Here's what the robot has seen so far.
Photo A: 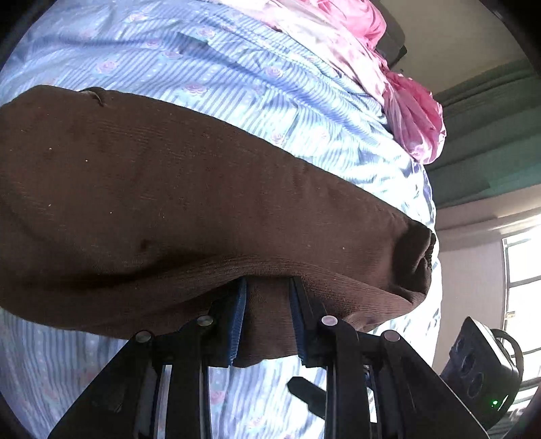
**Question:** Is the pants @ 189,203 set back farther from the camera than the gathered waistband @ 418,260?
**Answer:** No

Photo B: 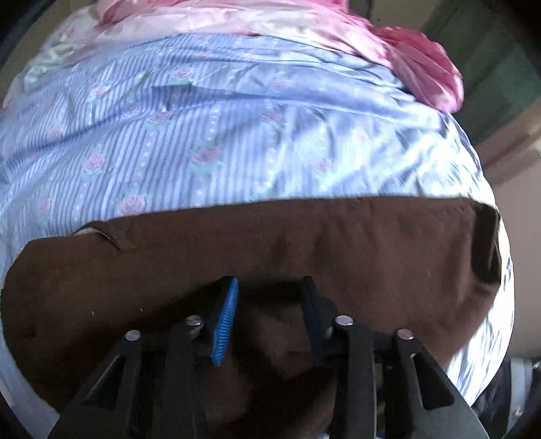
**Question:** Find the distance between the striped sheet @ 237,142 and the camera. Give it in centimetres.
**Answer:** 15.4 cm

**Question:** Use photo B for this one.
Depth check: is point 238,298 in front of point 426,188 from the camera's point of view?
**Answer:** Yes

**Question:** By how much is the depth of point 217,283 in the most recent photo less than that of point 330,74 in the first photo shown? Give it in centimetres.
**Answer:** 20.6 cm

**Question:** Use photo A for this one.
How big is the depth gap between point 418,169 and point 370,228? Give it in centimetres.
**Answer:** 29.0 cm

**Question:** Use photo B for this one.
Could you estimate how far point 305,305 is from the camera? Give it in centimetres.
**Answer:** 9.6 cm

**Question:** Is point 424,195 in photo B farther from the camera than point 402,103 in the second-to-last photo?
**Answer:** No

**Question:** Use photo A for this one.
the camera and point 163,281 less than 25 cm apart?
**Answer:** Yes

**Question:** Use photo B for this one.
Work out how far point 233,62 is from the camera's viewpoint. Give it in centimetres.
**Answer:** 17.0 cm

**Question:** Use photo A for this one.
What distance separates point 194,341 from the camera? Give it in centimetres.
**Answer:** 6.7 cm

